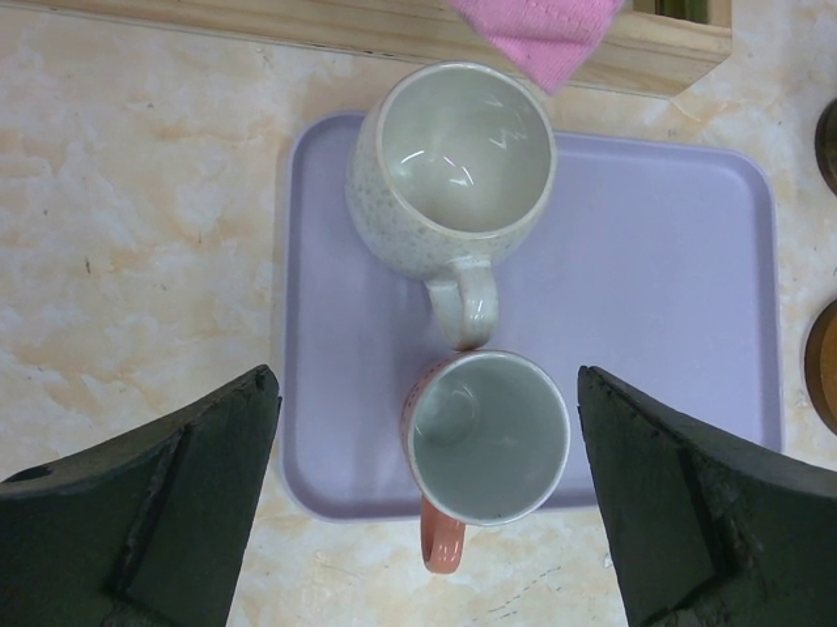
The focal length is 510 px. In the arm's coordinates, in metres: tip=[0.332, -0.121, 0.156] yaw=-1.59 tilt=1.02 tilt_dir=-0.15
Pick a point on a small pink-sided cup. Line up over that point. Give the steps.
Small pink-sided cup: at (488, 438)
Spot straight below the gripper: (381, 382)
Offset right in the image: about 0.054 m
Offset up in the image: about -0.030 m
Image right, in the arm's axes = (cos(yaw), sin(yaw)) = (cos(-1.59), sin(-1.59)) = (-0.019, -1.000)
Image up, in the arm's axes = (-sin(yaw), cos(yaw)) = (1.000, -0.019)
Move = offset right * image right + offset up * image up = 0.054 * (-0.019, -1.000) + (-0.030) * (1.000, -0.019) = (-0.031, -0.053) m
New position = tip + move = (0.332, -0.121) + (-0.031, -0.053) = (0.301, -0.174) m
Length of the move = sqrt((-0.031)^2 + (-0.053)^2) = 0.061 m
Lined up to begin with (within 0.02 m)? 0.061 >= 0.02, so no
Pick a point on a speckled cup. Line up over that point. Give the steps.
Speckled cup: at (451, 165)
Spot straight below the gripper: (381, 382)
Offset right in the image: about 0.037 m
Offset up in the image: about 0.121 m
Image right, in the arm's axes = (cos(yaw), sin(yaw)) = (cos(-1.59), sin(-1.59)) = (-0.019, -1.000)
Image up, in the arm's axes = (-sin(yaw), cos(yaw)) = (1.000, -0.019)
Move = offset right * image right + offset up * image up = 0.037 * (-0.019, -1.000) + 0.121 * (1.000, -0.019) = (0.120, -0.039) m
New position = tip + move = (0.332, -0.121) + (0.120, -0.039) = (0.452, -0.160) m
Length of the move = sqrt(0.120^2 + (-0.039)^2) = 0.126 m
Lined up to begin with (within 0.02 m)? 0.126 >= 0.02, so no
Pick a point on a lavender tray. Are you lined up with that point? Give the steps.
Lavender tray: at (654, 261)
Spot straight below the gripper: (381, 382)
Offset right in the image: about 0.173 m
Offset up in the image: about 0.075 m
Image right, in the arm's axes = (cos(yaw), sin(yaw)) = (cos(-1.59), sin(-1.59)) = (-0.019, -1.000)
Image up, in the arm's axes = (-sin(yaw), cos(yaw)) = (1.000, -0.019)
Move = offset right * image right + offset up * image up = 0.173 * (-0.019, -1.000) + 0.075 * (1.000, -0.019) = (0.072, -0.174) m
New position = tip + move = (0.332, -0.121) + (0.072, -0.174) = (0.404, -0.295) m
Length of the move = sqrt(0.072^2 + (-0.174)^2) = 0.188 m
Lined up (within 0.02 m)? 0.188 >= 0.02, so no
